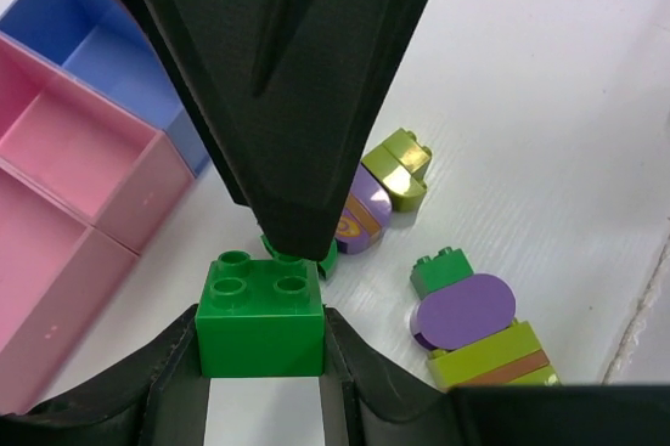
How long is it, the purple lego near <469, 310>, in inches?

2.5 inches or so.

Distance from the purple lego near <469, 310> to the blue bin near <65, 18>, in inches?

About 15.1 inches apart.

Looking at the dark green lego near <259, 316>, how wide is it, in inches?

Somewhere near 1.2 inches.

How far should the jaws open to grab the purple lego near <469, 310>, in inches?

It measures about 1.5 inches.

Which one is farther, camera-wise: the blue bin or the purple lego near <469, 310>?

The blue bin sits farther back.

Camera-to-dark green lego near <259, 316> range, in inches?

4.5 inches from the camera.

